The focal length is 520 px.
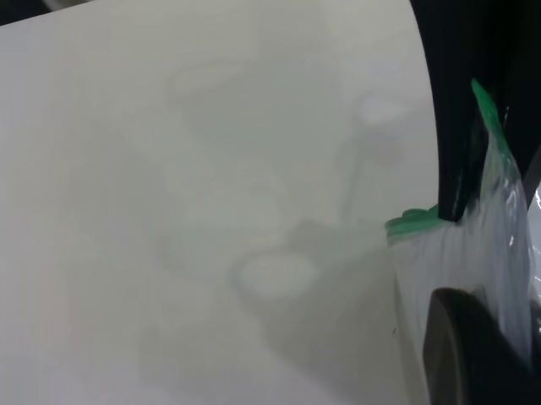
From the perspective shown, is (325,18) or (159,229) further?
(325,18)

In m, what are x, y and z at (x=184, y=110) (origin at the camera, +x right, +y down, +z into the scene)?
(-0.081, -0.088, 0.461)

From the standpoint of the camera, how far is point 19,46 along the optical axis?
554 millimetres

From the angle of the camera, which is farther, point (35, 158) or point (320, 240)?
point (35, 158)

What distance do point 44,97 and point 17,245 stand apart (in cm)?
17.3

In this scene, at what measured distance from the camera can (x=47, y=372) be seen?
319 millimetres

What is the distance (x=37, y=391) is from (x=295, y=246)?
18.2 cm

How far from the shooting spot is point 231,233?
1.216 feet

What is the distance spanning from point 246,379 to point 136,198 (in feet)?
0.565

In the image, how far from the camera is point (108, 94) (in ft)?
1.600

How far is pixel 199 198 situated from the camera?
1.295ft

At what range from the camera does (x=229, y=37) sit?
0.522 m

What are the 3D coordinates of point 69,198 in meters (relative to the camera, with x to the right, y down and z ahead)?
(-0.162, -0.008, 0.410)

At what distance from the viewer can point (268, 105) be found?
0.451m

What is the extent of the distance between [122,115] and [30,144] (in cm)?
8.2

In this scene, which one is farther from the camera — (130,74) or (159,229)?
(130,74)

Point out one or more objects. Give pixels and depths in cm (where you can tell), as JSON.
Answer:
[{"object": "green strip", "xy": [485, 110]}, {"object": "bench", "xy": [212, 212], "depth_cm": 38.5}]

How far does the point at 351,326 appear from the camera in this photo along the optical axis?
316 millimetres
